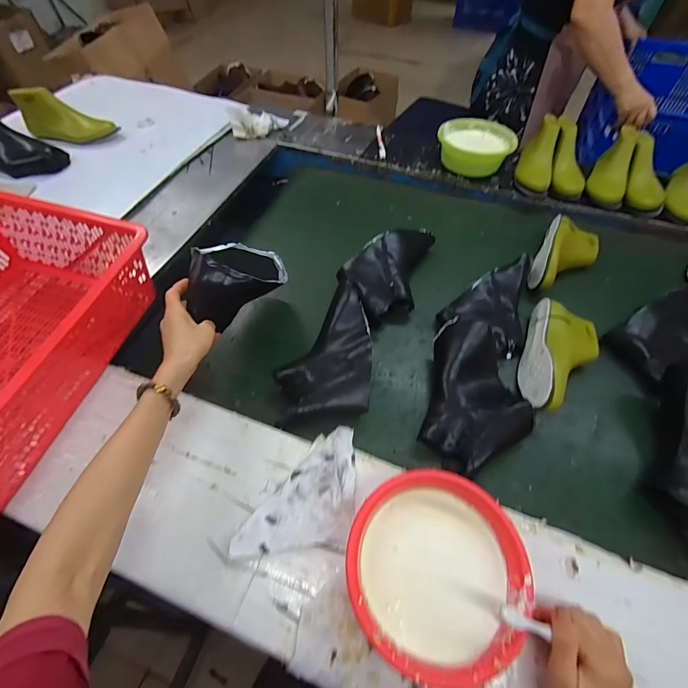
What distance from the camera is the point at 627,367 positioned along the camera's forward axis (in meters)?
0.624

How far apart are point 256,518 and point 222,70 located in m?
2.641

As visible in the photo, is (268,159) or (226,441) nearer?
(226,441)

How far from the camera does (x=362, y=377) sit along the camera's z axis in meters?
0.564

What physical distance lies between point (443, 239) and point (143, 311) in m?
0.681

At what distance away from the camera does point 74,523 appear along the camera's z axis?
321mm

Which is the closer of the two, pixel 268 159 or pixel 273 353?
pixel 273 353

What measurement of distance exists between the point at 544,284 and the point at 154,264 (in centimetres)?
78.6

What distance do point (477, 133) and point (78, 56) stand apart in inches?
66.32

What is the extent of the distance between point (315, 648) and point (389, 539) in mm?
140

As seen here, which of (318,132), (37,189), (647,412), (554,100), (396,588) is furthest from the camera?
(554,100)

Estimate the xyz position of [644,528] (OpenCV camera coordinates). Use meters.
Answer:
(0.410, 0.252, 0.480)

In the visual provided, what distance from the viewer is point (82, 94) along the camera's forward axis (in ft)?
3.502

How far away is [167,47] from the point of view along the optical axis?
171.1cm

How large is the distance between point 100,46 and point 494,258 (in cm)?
192.3

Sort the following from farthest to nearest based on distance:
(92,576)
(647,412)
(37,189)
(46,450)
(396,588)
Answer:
(37,189) > (647,412) > (46,450) > (396,588) > (92,576)

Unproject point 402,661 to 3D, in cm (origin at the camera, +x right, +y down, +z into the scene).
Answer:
(5.6, 30.5, 33.8)

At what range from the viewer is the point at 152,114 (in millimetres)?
1049

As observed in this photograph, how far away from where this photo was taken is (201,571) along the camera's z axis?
435 mm

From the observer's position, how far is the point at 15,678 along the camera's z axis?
211mm

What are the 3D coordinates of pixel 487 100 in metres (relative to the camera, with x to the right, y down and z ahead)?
(0.504, -0.851, 1.231)

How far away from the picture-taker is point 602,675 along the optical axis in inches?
13.38

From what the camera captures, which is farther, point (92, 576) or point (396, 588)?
point (396, 588)
